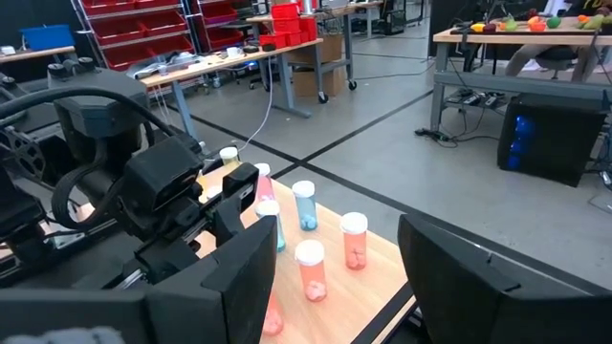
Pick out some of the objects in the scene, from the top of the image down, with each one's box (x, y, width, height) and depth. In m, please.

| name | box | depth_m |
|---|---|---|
| red storage bin | [141, 11, 45, 25] | 4.065 |
| plastic toy fruit | [546, 16, 15, 13] | 1.928 |
| red storage bin | [299, 17, 18, 24] | 3.008 |
| red storage bin | [93, 19, 52, 27] | 3.658 |
| red storage bin | [273, 19, 27, 13] | 2.940 |
| blue plastic bin | [20, 25, 55, 26] | 3.270 |
| red storage bin | [201, 29, 42, 22] | 4.595 |
| red storage bin | [259, 32, 28, 17] | 2.899 |
| red storage bin | [286, 32, 15, 14] | 2.944 |
| cardboard box | [286, 34, 57, 31] | 3.589 |
| red storage bin | [148, 36, 46, 19] | 4.207 |
| cardboard box | [293, 67, 53, 30] | 3.808 |
| black computer tower | [497, 94, 112, 93] | 1.937 |
| pink pill bottle | [340, 212, 28, 58] | 0.305 |
| pink pill bottle | [295, 240, 32, 62] | 0.278 |

